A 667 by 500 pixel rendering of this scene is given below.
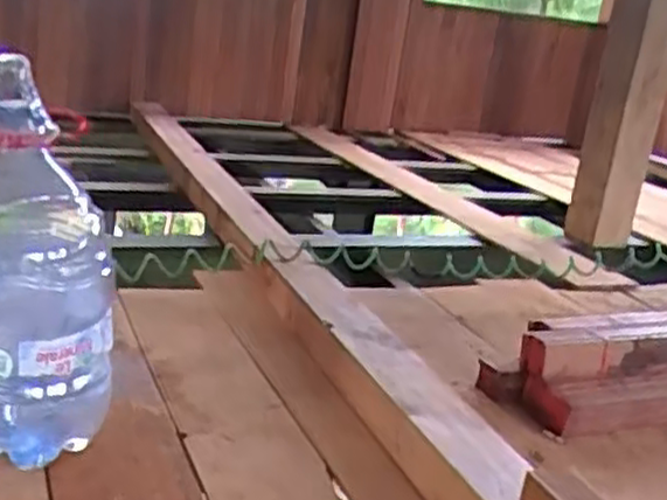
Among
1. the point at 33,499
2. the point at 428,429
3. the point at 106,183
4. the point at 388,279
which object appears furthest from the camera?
the point at 106,183

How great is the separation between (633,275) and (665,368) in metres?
0.76

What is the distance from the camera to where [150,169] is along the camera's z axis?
101.92 inches

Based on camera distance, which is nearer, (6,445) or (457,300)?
(6,445)

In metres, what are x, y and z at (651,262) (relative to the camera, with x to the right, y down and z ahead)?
(0.825, 0.032, 2.241)

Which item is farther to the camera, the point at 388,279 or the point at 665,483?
the point at 388,279

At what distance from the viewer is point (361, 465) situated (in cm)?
128.1

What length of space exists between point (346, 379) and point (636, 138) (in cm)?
153.8

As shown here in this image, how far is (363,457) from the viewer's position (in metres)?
1.30

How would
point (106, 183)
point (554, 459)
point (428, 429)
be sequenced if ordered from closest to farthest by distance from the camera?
point (428, 429) < point (554, 459) < point (106, 183)

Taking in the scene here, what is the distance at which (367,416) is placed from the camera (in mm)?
1354

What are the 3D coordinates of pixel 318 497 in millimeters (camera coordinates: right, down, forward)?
(-21, 337, 1155)

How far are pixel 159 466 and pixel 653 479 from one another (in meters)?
0.76

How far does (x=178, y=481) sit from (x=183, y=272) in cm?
76.7

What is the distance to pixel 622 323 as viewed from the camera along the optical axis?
63.45 inches

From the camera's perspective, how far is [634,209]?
2738mm

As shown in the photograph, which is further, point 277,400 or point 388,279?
point 388,279

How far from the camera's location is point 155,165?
2.60 metres

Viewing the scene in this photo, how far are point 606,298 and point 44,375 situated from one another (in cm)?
157.8

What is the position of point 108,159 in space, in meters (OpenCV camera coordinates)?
(-0.725, -0.291, 2.695)

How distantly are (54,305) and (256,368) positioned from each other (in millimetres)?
453

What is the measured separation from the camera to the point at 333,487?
3.814 feet

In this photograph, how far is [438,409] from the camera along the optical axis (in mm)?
1263
